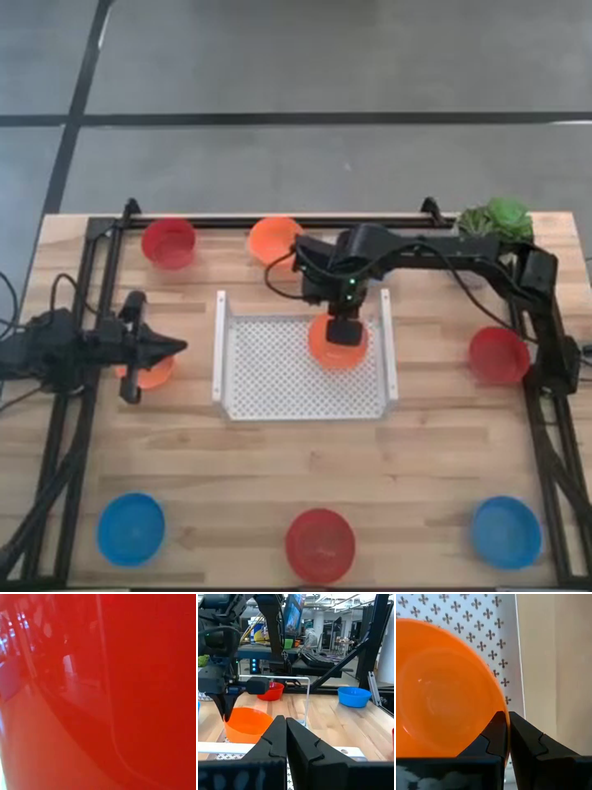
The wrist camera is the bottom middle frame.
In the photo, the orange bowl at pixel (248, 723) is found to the left of the gripper.
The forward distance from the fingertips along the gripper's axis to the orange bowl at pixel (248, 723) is 28.0 cm.
